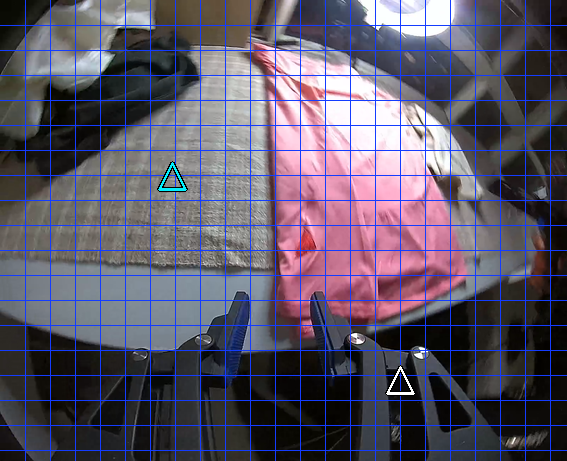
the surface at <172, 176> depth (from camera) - 9.0 inches
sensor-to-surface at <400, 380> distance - 2.5 inches
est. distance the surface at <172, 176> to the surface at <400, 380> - 10.8 inches
